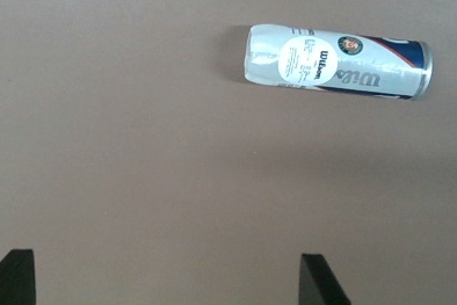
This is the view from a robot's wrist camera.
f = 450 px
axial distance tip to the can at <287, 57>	37.4 cm
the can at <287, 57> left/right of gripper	right
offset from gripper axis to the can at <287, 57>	11.6 cm right, 9.1 cm up
